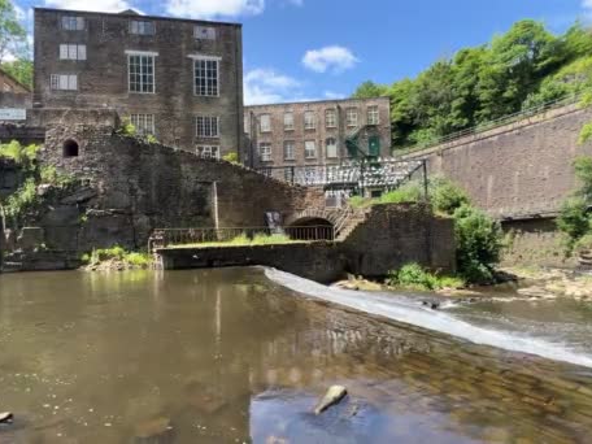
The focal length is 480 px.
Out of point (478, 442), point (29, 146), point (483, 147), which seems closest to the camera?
point (478, 442)

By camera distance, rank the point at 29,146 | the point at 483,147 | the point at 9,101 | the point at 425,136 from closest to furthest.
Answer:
the point at 29,146 → the point at 9,101 → the point at 483,147 → the point at 425,136

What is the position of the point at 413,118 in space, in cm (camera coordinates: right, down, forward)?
(1265, -1118, 5330)

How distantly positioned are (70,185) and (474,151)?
30812mm

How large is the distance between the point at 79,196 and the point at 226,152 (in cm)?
1131

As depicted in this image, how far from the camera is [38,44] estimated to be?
25.7m

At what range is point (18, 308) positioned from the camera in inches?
370

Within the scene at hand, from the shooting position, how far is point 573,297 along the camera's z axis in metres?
16.5

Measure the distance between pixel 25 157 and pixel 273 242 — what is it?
10.8m

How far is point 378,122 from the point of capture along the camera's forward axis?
150ft

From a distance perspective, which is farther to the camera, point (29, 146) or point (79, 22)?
point (79, 22)

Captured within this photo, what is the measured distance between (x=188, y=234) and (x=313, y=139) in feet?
94.0

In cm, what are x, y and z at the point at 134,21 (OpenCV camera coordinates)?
(-936, -1161, 2738)

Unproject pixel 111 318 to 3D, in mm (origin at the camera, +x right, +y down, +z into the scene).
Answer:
(-3276, 1712, 8343)

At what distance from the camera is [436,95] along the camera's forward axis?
50563 mm

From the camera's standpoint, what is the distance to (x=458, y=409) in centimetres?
457

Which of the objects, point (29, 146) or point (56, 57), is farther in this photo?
point (56, 57)

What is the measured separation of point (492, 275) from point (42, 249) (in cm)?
1835

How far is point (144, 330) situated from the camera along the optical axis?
24.4ft

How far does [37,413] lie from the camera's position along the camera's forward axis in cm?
421

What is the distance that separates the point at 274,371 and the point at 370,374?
1095 mm

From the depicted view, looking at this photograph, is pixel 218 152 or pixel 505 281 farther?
pixel 218 152

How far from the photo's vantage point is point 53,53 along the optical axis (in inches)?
1019
